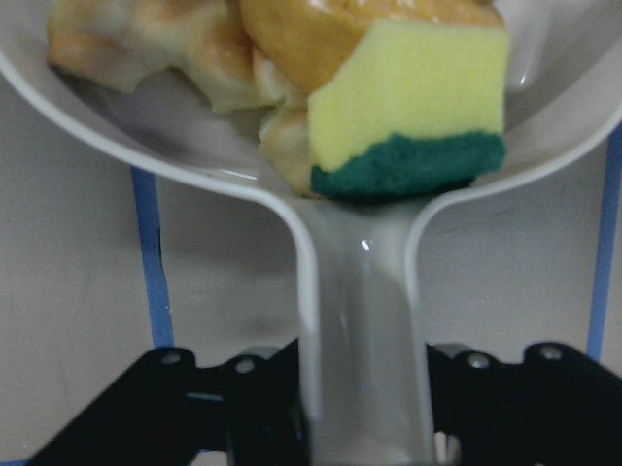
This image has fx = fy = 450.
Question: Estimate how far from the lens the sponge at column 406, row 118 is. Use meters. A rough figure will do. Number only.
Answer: 0.12

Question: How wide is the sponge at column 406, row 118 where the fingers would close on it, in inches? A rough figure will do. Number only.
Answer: 2

